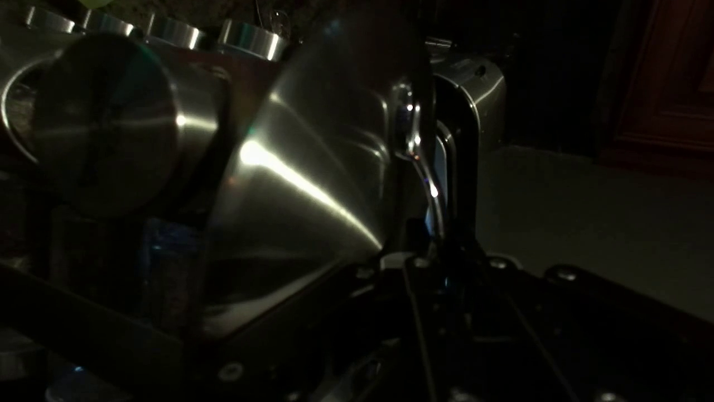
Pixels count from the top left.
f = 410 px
The photo places the spot at (450, 42) at a depth of one hundred five centimetres.
From the viewpoint of this photo, the spot at (698, 20) is sixty-three centimetres away.
The spot at (618, 166) is at a depth of seventy-five centimetres.
The spot at (618, 166) and the spot at (694, 196) are twelve centimetres apart.
Relative to the camera, the spot at (627, 264) sits at a depth of fifty centimetres.
